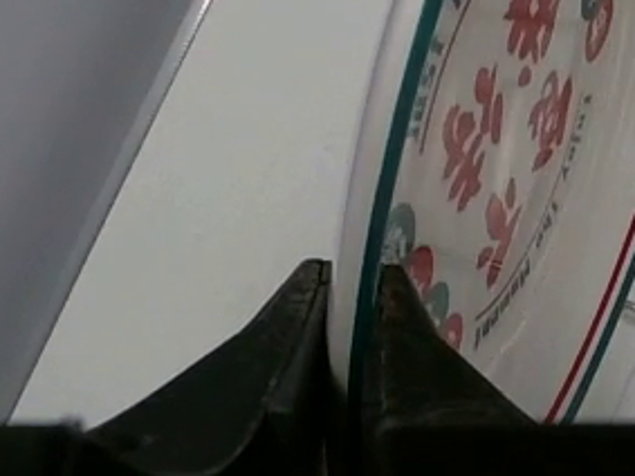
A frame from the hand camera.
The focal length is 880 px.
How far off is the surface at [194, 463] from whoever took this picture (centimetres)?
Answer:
6.8 centimetres
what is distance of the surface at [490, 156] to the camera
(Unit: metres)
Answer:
0.183 metres
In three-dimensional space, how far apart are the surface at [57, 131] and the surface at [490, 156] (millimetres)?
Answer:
309 millimetres
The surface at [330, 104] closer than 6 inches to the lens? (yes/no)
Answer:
No
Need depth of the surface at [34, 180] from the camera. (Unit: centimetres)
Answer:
44.4 centimetres
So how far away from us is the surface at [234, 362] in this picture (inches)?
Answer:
3.9 inches
